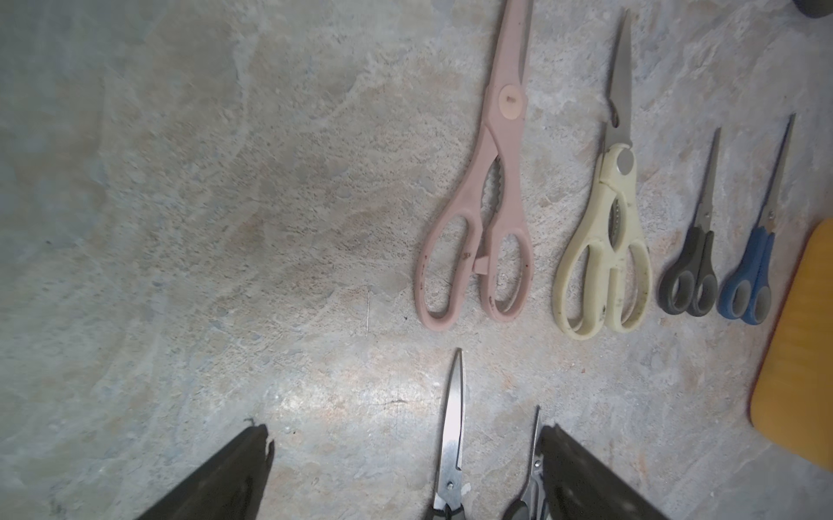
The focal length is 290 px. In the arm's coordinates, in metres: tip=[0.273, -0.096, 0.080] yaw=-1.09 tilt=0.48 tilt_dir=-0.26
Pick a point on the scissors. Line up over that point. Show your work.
Scissors: at (501, 118)
Going straight down, the gripper lands at: (364, 356)
Gap right in the picture ≈ 0.074 m
Gap up in the picture ≈ 0.120 m
Picture right, in the arm's axes = (cos(yaw), sin(yaw)) = (cos(-1.09), sin(-1.09)) = (0.462, -0.887)
Picture up, in the arm's axes = (-sin(yaw), cos(yaw)) = (0.887, 0.462)
Move = gap right × picture right + gap up × picture up = 0.074 × (0.462, -0.887) + 0.120 × (0.887, 0.462) = (0.141, -0.010) m
New position = tip + move = (0.273, -0.096) + (0.141, -0.010) = (0.414, -0.106) m
Distance to move = √(0.141² + (-0.010)²) = 0.141 m
Lined up already (within 0.02 m)? 0.141 ≥ 0.02, so no
